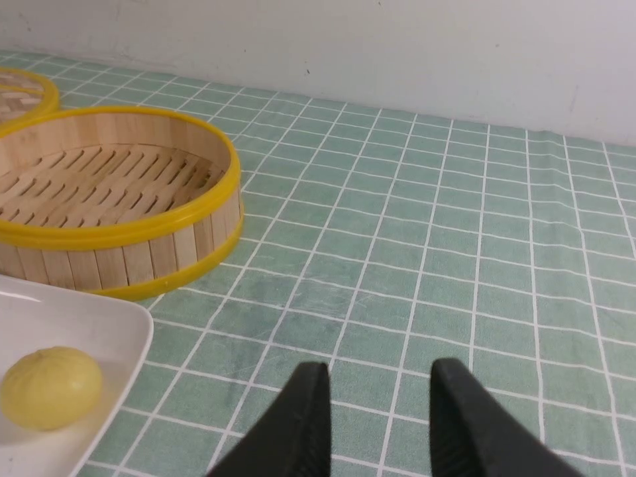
What's farther from the viewpoint: the point at 146,415 or the point at 523,194?
1. the point at 523,194
2. the point at 146,415
Answer:
1
the point at 35,110 or the point at 85,198 nearer to camera
1. the point at 85,198
2. the point at 35,110
Answer:
1
Depth of the point at 63,49 from the viewer?
1. 1.850 m
2. 0.904 m
3. 0.216 m
4. 0.442 m
Answer:
2
Distance, the point at 35,110 to the point at 569,181?
1. 0.611 m
2. 1.195 m
Answer:
1
Estimate the distance from the camera to the point at 569,181.
1. 0.465 m
2. 0.673 m
3. 0.222 m
4. 0.321 m
Answer:
2
